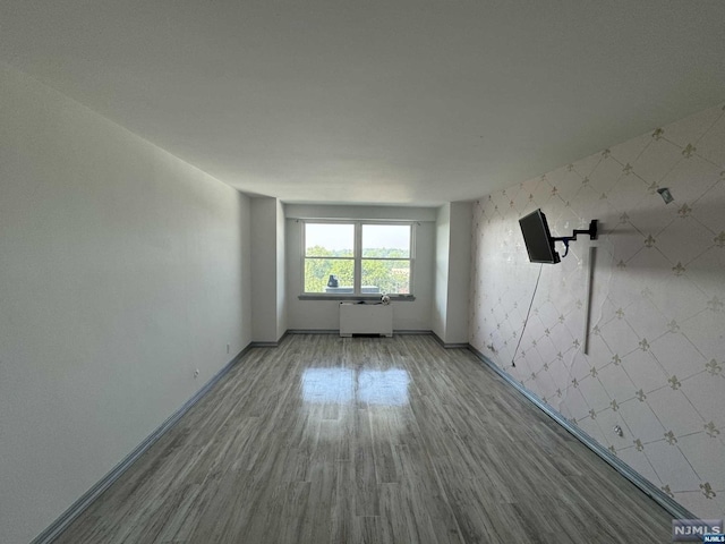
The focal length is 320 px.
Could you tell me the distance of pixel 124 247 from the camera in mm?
2215

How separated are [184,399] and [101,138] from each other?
2284mm

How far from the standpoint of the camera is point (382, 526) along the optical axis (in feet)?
6.00

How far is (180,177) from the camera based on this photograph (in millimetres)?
2951

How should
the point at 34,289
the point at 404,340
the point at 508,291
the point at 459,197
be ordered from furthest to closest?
the point at 404,340, the point at 459,197, the point at 508,291, the point at 34,289

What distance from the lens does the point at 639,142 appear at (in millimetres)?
2207

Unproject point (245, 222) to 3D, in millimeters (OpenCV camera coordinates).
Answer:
(-1764, -741, 4824)

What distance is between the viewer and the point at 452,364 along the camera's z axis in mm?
4559

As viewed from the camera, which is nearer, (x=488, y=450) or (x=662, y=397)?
(x=662, y=397)

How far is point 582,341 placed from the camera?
8.84 feet

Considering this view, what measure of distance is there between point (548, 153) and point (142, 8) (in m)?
2.71

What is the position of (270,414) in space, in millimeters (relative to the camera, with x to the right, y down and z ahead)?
(-882, 1359, 3064)

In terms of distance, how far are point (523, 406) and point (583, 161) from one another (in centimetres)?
241

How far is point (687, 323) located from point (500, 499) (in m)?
1.55

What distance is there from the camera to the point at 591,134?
2.16 m

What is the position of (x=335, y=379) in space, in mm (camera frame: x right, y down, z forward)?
(-329, 1324, 3965)

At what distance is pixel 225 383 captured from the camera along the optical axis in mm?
3746

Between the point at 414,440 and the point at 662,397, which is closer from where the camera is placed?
the point at 662,397

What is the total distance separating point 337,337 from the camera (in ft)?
19.4

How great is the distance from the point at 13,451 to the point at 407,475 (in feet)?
7.06

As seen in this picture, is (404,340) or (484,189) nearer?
(484,189)

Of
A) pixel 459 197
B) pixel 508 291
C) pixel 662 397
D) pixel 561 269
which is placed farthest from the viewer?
pixel 459 197

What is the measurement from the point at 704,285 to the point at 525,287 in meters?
1.82
